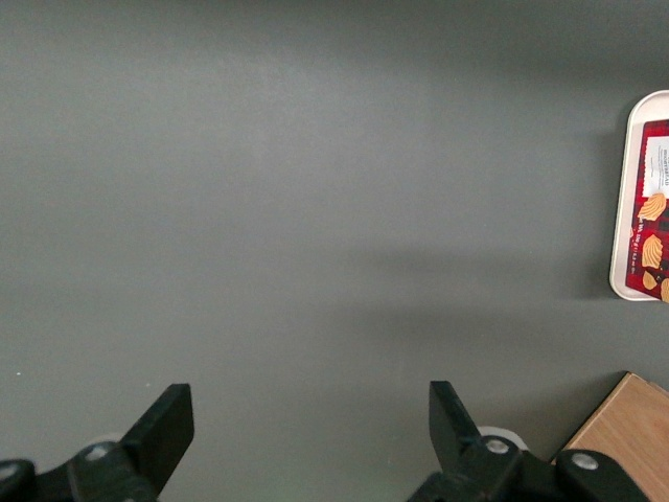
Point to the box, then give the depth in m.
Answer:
(650,226), 0.500 m

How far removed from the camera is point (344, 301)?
22.36 inches

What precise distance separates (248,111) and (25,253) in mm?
378

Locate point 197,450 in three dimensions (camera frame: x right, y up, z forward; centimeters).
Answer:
(-22.1, -30.5, 63.4)

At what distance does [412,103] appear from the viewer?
1.657ft

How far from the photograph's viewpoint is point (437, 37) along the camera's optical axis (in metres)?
0.487

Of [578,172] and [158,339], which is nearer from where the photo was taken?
[578,172]

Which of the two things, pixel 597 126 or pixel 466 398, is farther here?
pixel 466 398

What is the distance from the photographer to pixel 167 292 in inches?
22.63

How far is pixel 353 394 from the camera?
60.1cm

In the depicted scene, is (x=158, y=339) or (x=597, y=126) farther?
(x=158, y=339)

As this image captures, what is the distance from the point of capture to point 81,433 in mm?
635

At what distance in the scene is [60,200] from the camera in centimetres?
55.1

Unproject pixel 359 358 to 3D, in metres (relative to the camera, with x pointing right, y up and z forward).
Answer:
(0.031, -0.147, 0.587)

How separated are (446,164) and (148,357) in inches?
19.87

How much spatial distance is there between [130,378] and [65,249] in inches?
8.27

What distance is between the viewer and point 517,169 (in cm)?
51.9

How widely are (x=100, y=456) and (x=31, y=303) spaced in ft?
2.035
